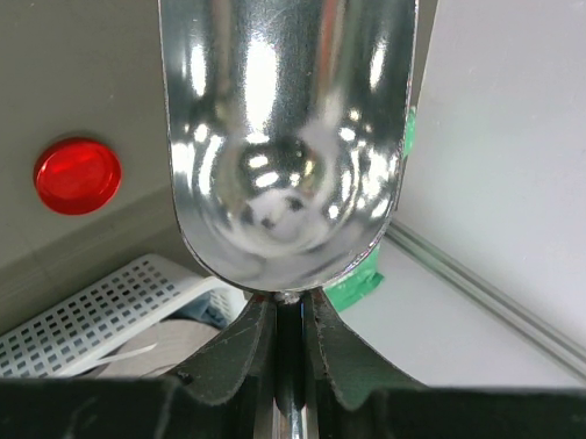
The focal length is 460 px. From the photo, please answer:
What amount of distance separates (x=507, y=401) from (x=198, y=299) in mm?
424

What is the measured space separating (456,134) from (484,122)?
1.91 inches

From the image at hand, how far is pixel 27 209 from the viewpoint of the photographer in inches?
14.11

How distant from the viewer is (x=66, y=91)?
1.088 ft

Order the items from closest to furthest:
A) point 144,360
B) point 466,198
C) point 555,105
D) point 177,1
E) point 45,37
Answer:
point 177,1 → point 45,37 → point 144,360 → point 555,105 → point 466,198

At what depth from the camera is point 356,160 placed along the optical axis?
121 millimetres

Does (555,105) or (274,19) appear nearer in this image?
(274,19)

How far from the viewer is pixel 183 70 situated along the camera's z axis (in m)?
0.107

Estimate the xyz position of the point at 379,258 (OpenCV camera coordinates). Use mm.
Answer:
(153, 69, 799)

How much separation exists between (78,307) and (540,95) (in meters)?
0.539

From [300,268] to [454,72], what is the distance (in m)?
0.559

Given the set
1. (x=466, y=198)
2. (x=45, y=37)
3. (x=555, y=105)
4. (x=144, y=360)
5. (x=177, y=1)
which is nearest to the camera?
(x=177, y=1)

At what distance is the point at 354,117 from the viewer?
11.9cm

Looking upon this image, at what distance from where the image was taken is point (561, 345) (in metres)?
0.640

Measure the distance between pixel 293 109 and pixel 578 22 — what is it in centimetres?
48.2

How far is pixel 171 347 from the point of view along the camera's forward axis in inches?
17.94

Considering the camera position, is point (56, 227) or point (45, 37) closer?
point (45, 37)

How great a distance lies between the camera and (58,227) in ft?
1.262

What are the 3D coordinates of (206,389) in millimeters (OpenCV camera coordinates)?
(-13, 26, 68)

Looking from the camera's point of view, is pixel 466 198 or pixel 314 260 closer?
pixel 314 260

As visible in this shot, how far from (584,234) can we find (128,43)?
55.2 cm

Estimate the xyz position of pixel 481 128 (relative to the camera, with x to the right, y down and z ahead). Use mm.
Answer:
(252, -122, 603)

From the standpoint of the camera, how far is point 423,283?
2.478ft
